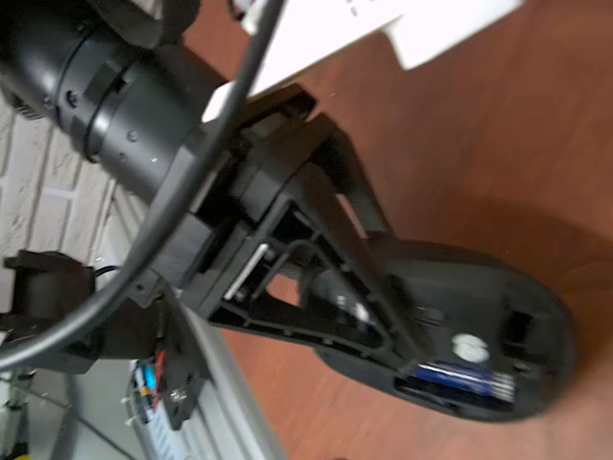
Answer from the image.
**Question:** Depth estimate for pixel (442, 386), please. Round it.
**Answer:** 0.16 meters.

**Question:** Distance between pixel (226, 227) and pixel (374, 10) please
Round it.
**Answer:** 0.07 meters.

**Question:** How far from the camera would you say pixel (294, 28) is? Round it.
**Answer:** 0.13 meters.

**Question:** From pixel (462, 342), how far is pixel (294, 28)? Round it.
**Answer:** 0.11 meters.

